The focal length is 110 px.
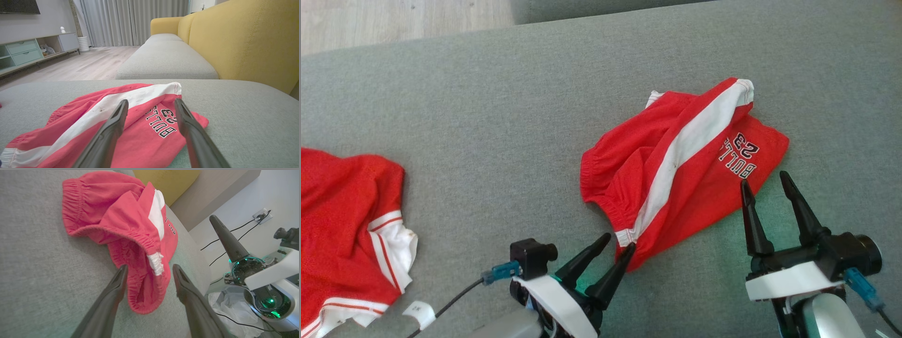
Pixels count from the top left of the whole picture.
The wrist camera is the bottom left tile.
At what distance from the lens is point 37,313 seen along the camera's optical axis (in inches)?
3.01

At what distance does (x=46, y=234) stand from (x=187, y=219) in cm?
85.9

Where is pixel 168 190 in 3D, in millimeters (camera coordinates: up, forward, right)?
(456, 749, 123)

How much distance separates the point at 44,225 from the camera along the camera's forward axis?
0.106 metres

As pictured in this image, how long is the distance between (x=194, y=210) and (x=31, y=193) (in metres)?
0.853

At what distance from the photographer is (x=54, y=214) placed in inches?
4.66

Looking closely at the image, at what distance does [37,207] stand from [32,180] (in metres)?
0.045

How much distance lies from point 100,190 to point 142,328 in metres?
0.179

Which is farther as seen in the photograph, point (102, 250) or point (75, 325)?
point (102, 250)

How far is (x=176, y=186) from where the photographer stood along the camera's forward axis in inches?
30.52

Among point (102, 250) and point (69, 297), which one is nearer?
point (69, 297)

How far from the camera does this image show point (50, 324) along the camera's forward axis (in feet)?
0.260

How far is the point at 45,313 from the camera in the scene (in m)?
0.080

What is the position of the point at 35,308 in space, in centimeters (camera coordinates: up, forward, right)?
(-3.5, 7.7, -8.1)

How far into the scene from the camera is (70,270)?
0.105 metres

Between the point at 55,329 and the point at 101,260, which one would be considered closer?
the point at 55,329

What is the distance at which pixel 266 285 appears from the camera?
15.9 centimetres
